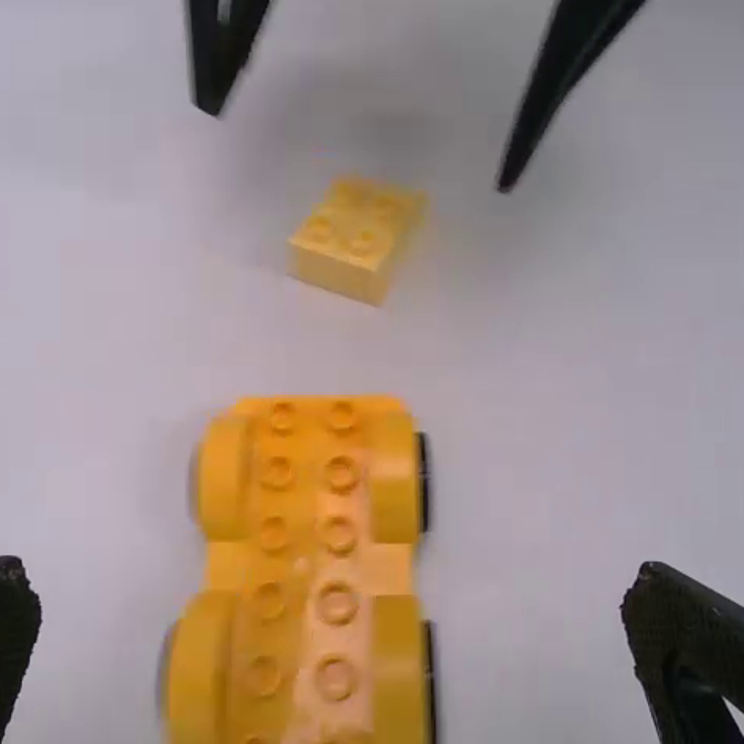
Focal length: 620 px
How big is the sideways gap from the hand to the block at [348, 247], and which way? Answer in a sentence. Seen from the wrist camera, the block at [348, 247] is offset from the fingertips by 0.7 centimetres to the right.
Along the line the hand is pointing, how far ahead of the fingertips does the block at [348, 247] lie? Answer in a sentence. The axial distance from the jaws to the block at [348, 247] is 12.7 centimetres.
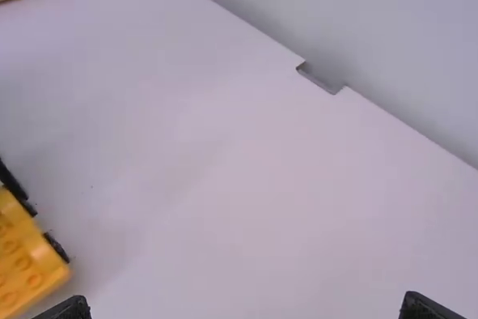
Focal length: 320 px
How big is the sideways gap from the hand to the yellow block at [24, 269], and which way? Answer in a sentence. Seen from the wrist camera, the yellow block at [24, 269] is offset from the fingertips by 15.5 centimetres to the left.
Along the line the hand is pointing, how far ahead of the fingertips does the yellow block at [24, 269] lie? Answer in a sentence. The axial distance from the jaws to the yellow block at [24, 269] is 10.5 centimetres.
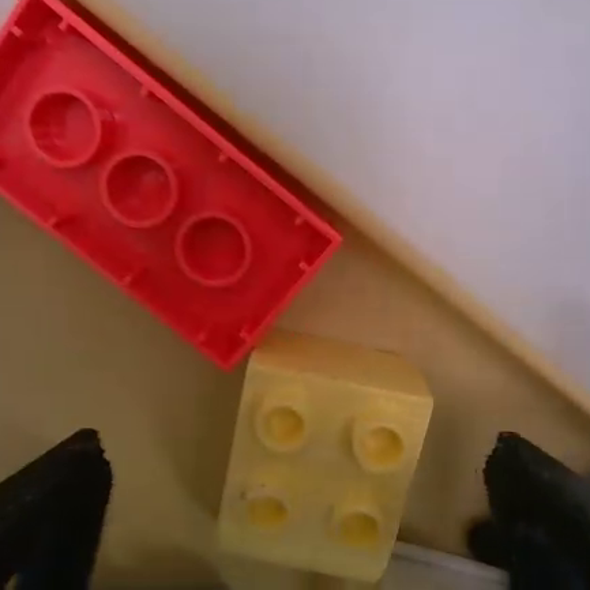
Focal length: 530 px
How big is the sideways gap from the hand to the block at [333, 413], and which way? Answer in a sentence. Seen from the wrist camera, the block at [333, 413] is offset from the fingertips by 0.7 centimetres to the right.
